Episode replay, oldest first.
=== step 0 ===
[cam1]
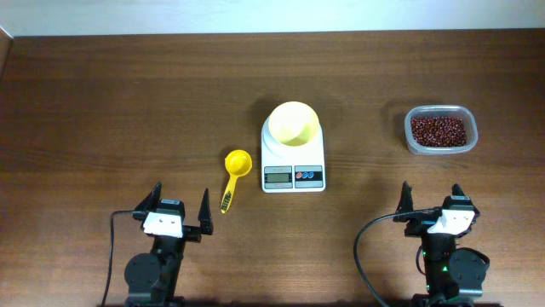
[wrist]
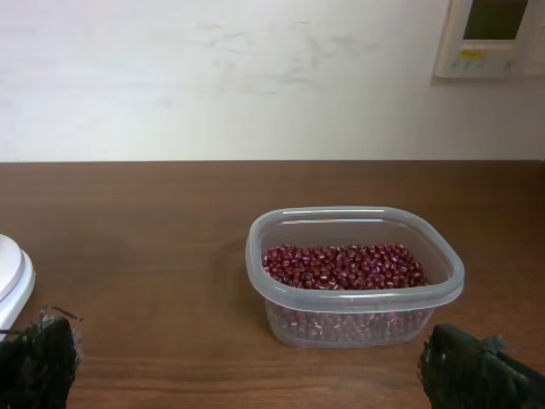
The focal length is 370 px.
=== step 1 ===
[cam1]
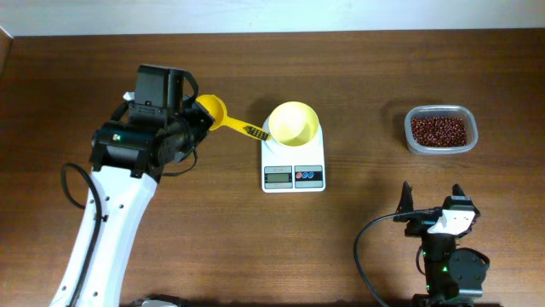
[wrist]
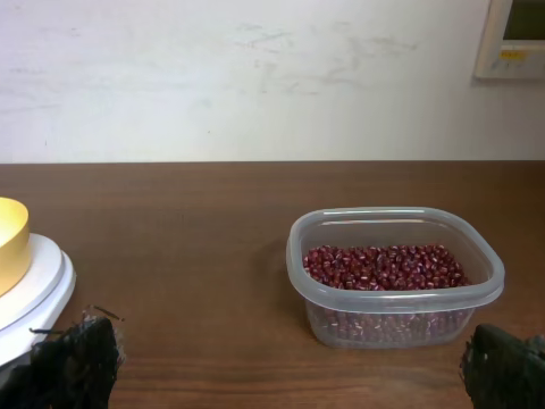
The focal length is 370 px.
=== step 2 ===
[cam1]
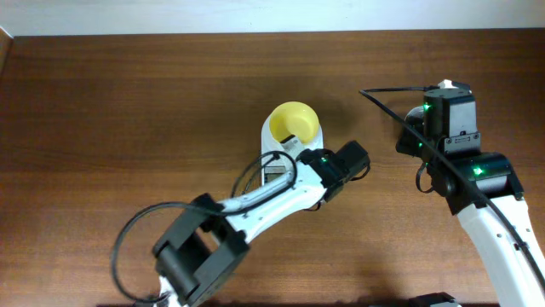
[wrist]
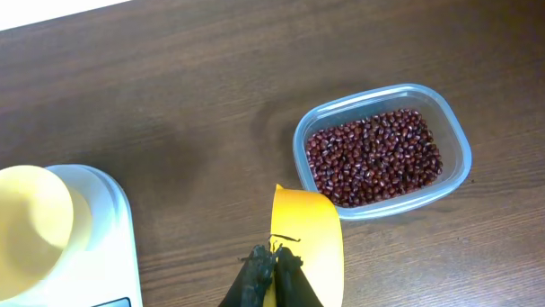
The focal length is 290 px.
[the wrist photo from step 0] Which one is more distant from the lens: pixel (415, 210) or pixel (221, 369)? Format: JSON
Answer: {"answer": "pixel (415, 210)"}
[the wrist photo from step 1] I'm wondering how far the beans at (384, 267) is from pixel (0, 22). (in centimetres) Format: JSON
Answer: {"answer_cm": 59.8}
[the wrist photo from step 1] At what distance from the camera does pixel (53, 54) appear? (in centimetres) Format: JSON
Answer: {"answer_cm": 54.6}
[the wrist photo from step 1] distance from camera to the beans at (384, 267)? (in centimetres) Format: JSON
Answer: {"answer_cm": 31.3}
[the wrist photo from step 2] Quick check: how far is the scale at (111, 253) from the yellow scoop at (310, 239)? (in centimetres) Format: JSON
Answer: {"answer_cm": 27.5}
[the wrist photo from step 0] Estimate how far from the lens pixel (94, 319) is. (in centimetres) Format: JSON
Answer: {"answer_cm": 31.0}
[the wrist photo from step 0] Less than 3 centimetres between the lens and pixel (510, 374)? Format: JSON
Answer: {"answer": false}
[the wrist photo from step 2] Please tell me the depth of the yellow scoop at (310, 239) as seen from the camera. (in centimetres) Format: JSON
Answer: {"answer_cm": 11.4}
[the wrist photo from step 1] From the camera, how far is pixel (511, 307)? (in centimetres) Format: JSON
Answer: {"answer_cm": 32.4}
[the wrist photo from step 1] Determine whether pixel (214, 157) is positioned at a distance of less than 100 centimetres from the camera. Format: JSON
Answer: {"answer": true}
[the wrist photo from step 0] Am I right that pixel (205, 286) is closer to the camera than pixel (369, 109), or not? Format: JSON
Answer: {"answer": true}
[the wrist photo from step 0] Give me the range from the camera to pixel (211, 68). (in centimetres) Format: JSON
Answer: {"answer_cm": 54.8}
